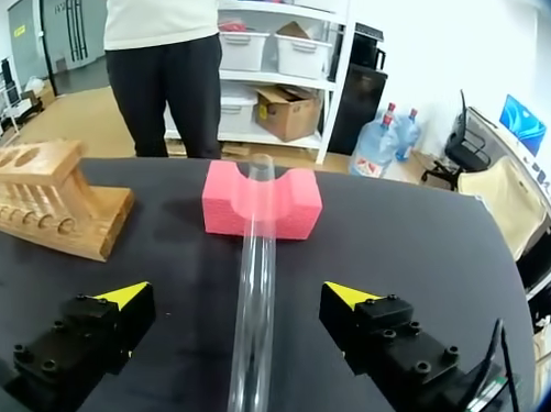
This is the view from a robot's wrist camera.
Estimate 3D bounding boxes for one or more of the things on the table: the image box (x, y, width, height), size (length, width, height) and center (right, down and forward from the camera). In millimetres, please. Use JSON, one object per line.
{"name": "pink foam block", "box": [202, 160, 120, 80], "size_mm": [79, 38, 40], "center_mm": [-11, -1, 173]}

